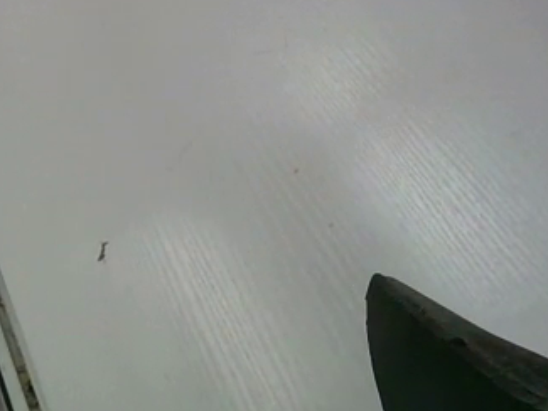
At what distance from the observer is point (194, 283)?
14.04 inches

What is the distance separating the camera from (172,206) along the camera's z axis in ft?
1.233

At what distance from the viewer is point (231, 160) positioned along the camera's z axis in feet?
1.218

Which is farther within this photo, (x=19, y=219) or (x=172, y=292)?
(x=19, y=219)

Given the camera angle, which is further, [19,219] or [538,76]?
[19,219]

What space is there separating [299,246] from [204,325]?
6.5cm

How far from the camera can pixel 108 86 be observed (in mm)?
419

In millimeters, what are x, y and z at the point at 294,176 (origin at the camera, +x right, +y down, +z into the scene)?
(10, -16, 355)

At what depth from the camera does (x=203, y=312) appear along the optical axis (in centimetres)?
35.0

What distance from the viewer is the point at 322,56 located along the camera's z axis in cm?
37.1

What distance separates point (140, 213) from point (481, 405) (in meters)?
0.308

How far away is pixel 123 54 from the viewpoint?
1.385 ft

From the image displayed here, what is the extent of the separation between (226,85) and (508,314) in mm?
194

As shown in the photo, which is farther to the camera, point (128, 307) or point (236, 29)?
point (236, 29)

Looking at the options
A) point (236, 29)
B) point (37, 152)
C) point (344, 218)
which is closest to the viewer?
point (344, 218)

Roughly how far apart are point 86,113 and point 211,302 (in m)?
0.156

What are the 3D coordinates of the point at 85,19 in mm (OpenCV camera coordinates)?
(-129, -127, 444)

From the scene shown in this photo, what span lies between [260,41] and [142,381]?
20.3 centimetres

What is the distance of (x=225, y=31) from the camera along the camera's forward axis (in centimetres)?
39.9

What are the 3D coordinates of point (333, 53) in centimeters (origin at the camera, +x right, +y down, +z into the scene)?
(3.1, -8.3, 36.9)

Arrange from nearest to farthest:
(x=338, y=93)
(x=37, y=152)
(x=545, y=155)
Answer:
(x=545, y=155)
(x=338, y=93)
(x=37, y=152)

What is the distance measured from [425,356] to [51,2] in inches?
16.84

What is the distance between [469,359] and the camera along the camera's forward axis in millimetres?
98
